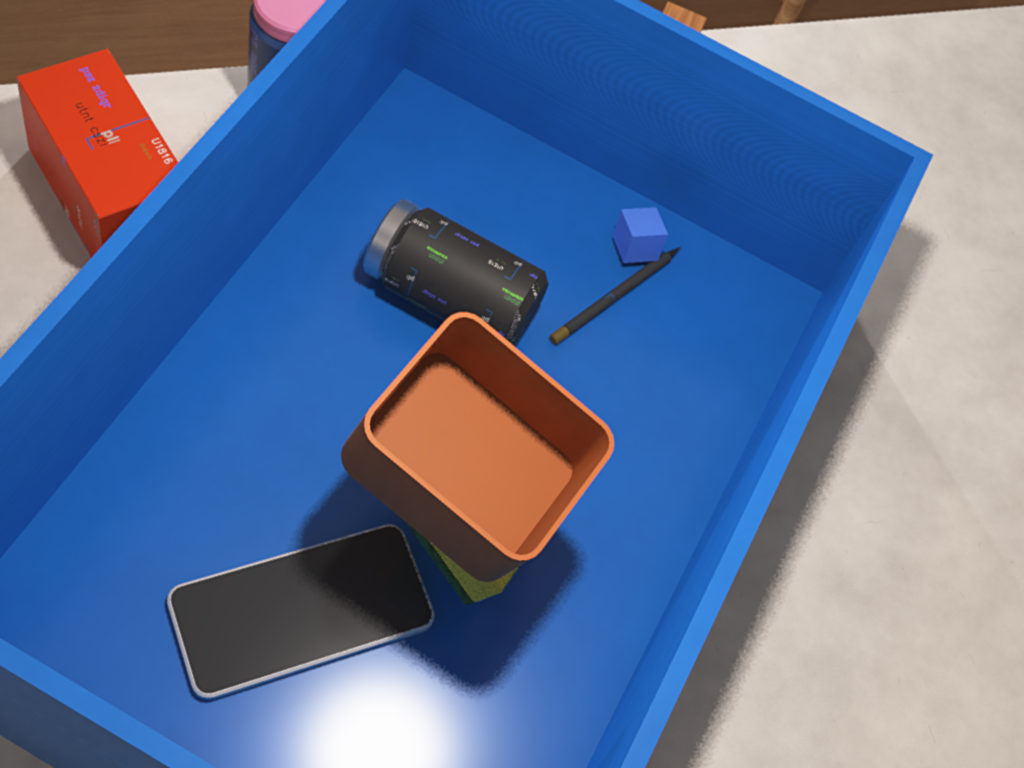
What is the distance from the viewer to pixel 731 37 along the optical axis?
1.206 meters

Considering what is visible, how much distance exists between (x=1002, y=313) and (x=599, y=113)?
0.364 m

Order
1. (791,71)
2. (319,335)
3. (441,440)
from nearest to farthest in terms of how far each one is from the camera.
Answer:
(441,440)
(319,335)
(791,71)

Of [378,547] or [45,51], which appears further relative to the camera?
[45,51]

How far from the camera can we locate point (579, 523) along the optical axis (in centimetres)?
94.1

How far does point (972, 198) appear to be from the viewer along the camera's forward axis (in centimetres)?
116.4

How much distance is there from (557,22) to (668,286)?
213mm

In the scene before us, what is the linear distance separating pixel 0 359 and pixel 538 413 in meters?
0.308

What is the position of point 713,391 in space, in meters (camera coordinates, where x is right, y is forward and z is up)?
(0.148, 1.015, -0.006)

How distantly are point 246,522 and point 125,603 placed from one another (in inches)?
3.59

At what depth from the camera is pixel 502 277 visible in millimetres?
951

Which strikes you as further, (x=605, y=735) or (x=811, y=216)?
(x=811, y=216)

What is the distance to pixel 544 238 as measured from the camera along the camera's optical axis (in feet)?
3.463

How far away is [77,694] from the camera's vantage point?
659 mm

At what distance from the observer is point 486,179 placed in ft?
3.522

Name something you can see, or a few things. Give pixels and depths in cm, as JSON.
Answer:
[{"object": "bin", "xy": [478, 449], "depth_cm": 84.1}, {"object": "phone", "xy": [298, 611], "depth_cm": 86.5}]

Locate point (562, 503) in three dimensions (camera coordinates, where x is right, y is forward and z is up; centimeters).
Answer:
(2.9, 80.6, -7.0)

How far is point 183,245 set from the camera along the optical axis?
0.868 metres
